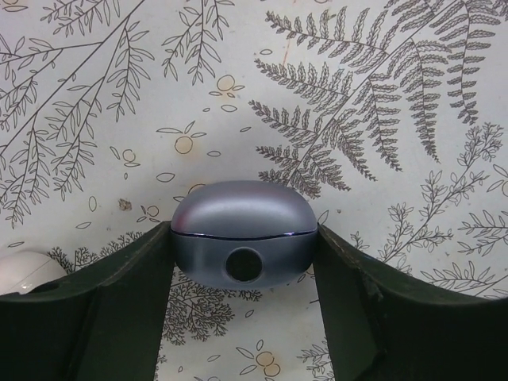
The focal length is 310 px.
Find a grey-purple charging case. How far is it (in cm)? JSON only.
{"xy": [246, 234], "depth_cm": 12.3}
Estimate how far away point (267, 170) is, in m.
0.147
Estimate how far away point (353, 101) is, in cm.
14.0
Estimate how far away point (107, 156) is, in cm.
14.6
